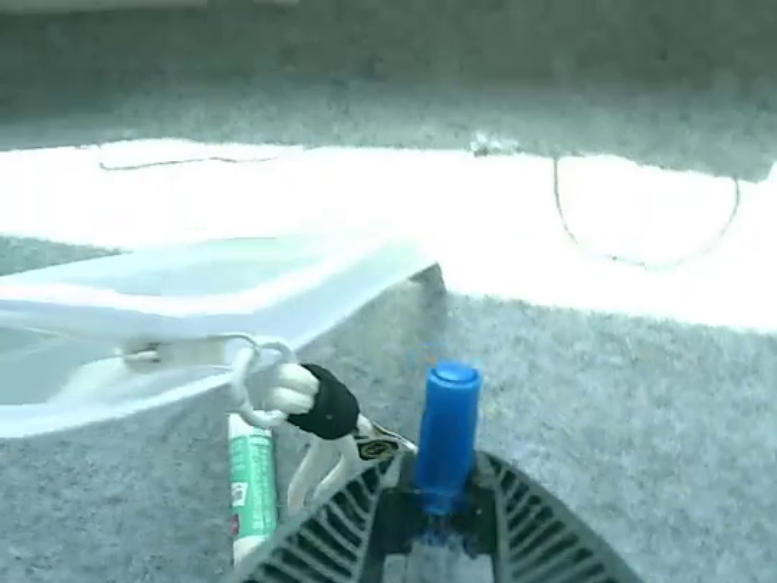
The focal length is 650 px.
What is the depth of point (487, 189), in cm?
36.5
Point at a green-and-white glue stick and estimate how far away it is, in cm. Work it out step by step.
Pixel: (253, 495)
Edges: (232, 489), (275, 487)
Size in pixels = √((275 - 232)² + (489 - 487)²) = 43 px
Actual size ≈ 1.8 cm
Depth = focal length · actual size / size in pixels = 650 · 1.8 / 43 = 27.2 cm
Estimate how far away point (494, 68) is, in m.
0.405
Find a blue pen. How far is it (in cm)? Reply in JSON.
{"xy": [452, 385], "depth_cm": 11.0}
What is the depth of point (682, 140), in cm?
35.5
